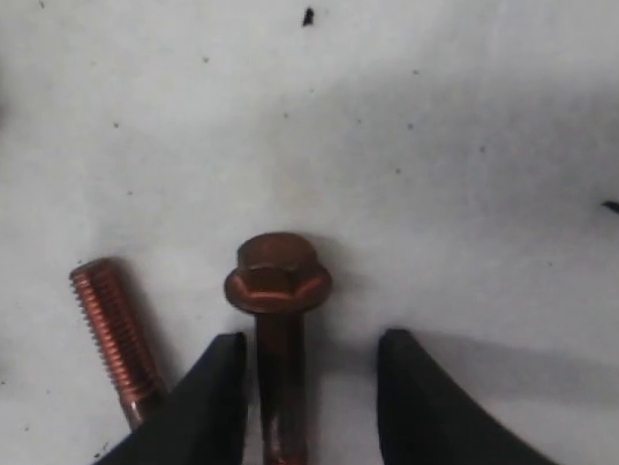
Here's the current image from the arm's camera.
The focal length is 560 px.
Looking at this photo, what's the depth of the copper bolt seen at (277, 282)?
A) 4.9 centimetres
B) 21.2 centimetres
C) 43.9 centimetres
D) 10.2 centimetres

D

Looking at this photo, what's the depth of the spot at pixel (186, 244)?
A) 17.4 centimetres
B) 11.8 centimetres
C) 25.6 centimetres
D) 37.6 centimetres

B

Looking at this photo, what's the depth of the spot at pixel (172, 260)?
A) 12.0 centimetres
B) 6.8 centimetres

A

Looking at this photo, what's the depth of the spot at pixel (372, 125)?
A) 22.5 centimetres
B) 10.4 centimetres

B

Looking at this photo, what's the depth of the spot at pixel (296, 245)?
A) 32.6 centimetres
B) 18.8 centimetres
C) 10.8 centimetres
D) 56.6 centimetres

C

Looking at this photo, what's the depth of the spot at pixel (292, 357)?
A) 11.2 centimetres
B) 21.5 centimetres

A

